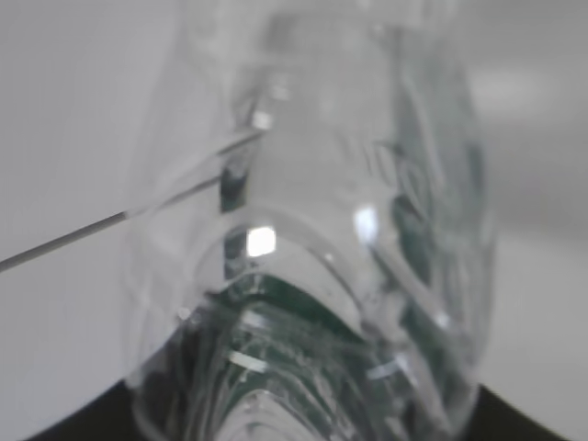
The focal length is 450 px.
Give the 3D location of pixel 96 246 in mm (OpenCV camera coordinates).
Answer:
(-166, 35, 383)

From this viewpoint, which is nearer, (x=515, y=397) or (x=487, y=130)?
(x=487, y=130)

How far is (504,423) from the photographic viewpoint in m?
0.070

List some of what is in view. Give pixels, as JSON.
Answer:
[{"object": "clear bottle", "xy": [312, 231]}]

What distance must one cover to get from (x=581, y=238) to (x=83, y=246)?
35.0cm

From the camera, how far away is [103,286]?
0.393 meters

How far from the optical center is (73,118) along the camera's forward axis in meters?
0.356

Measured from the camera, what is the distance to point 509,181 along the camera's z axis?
9.00 inches

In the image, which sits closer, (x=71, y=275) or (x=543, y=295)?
(x=543, y=295)

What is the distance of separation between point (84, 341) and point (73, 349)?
0.40 inches

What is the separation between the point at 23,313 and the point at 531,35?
39.1 cm

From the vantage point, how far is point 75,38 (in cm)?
34.9

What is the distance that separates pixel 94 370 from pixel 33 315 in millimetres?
74

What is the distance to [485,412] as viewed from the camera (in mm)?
72

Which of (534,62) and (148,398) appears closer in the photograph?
(148,398)

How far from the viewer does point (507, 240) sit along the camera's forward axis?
243 mm

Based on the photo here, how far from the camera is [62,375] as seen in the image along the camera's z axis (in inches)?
15.18

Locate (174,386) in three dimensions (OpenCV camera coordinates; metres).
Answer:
(-0.021, 0.031, 0.078)
